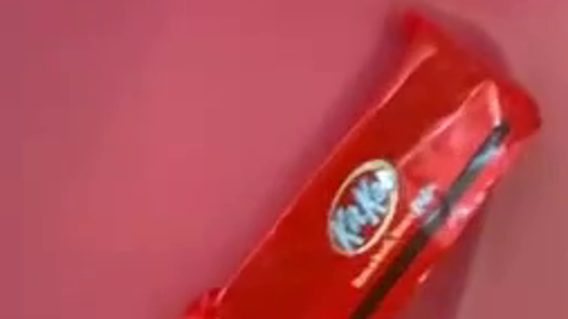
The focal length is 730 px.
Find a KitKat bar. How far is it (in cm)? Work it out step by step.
Position in the image: (358, 214)
Edge pixels: (304, 187), (424, 278)
Size in the image = √((424 − 304)² + (278 − 187)²) = 151 px
Real size ≈ 3.1 cm
Depth = focal length × real size ÷ size in the image = 730 × 3.1 ÷ 151 = 15.0 cm
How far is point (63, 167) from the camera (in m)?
0.142
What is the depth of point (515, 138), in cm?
14.9
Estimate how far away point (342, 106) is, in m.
0.154
